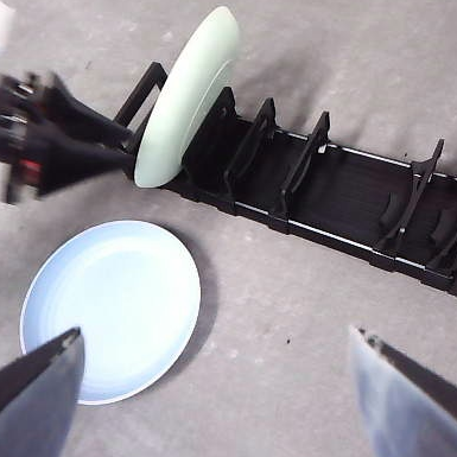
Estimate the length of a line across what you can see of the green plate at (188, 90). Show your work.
Actual span ≈ 18.7 cm
Edge pixels: (138, 187), (233, 14)
Apparent span = √((233 - 138)² + (187 - 14)²) = 197 px
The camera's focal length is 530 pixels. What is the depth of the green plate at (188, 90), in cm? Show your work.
Depth = focal length × actual span / apparent span = 530 × 18.7 / 197 = 50.3 cm
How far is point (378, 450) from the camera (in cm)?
11.8
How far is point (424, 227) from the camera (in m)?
0.529
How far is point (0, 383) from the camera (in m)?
0.096
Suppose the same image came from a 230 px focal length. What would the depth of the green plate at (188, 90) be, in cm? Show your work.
Depth = focal length × actual span / apparent span = 230 × 18.7 / 197 = 21.8 cm
